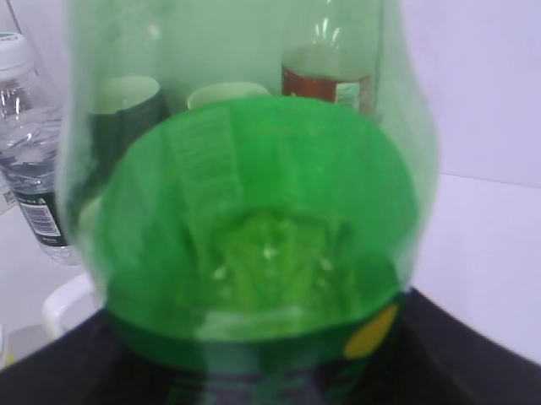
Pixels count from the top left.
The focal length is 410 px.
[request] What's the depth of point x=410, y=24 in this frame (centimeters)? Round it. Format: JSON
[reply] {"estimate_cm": 40}
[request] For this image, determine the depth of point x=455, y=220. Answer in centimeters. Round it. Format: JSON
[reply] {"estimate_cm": 42}
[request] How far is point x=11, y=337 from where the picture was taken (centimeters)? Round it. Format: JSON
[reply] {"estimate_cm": 35}
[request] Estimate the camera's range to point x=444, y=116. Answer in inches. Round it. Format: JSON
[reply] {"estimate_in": 17}
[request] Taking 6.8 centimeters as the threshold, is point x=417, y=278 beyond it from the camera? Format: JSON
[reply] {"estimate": true}
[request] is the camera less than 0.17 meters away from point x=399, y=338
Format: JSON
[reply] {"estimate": true}
